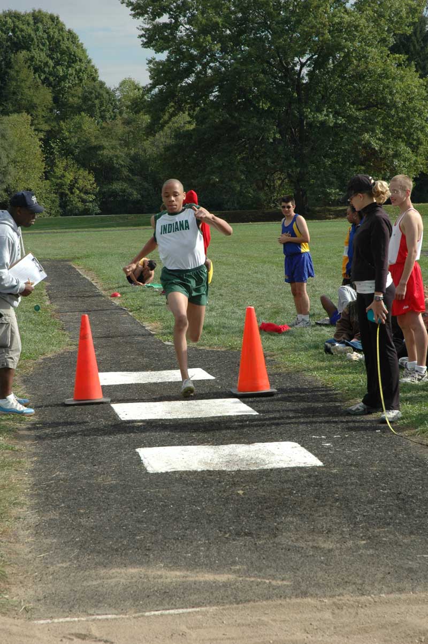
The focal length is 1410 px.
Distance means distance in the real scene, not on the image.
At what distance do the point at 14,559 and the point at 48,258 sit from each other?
4384 cm

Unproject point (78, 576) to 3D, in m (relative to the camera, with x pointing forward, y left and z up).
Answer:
(6.69, 0.64, -1.21)

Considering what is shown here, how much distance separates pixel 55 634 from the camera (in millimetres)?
5692

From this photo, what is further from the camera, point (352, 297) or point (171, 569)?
point (352, 297)

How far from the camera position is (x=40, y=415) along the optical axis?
12.9 metres

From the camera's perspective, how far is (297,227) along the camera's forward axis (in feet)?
68.7

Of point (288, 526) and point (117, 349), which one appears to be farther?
point (117, 349)

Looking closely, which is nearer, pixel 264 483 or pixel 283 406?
pixel 264 483

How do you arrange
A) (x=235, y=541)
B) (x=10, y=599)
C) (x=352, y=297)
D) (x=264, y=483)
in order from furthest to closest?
(x=352, y=297) > (x=264, y=483) > (x=235, y=541) > (x=10, y=599)

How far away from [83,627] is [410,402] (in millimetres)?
7685

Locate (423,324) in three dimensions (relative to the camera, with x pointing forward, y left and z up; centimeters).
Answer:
(1432, -213, -2)

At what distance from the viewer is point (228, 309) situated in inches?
1012

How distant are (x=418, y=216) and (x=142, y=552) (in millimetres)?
7359

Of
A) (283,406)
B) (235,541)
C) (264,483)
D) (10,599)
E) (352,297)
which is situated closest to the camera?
(10,599)

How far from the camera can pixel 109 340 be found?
825 inches

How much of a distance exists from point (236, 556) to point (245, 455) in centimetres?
316

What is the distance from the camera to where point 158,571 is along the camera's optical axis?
6.74 metres

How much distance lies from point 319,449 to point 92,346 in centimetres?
406

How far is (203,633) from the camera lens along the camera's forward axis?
5.68 meters

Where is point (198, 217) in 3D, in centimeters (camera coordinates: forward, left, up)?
(1331, 15, 99)

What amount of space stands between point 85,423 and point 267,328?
29.3 ft

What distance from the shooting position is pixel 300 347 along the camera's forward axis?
18591mm

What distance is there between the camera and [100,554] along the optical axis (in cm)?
713
